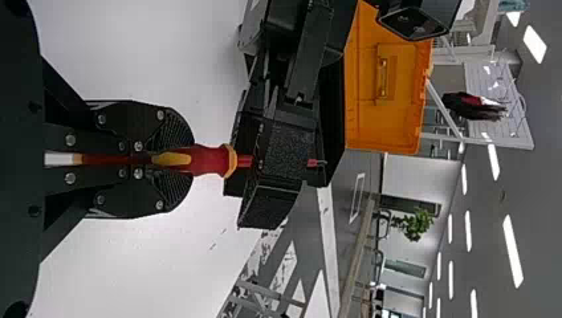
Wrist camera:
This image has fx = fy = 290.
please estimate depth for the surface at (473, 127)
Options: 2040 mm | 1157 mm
1157 mm
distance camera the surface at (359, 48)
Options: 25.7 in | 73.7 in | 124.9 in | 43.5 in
25.7 in
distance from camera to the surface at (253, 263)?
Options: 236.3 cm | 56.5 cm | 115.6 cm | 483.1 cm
236.3 cm
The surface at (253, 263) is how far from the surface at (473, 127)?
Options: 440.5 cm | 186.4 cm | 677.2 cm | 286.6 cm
186.4 cm
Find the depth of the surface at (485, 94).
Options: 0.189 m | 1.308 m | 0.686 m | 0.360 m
1.308 m
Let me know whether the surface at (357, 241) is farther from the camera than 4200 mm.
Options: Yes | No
Yes
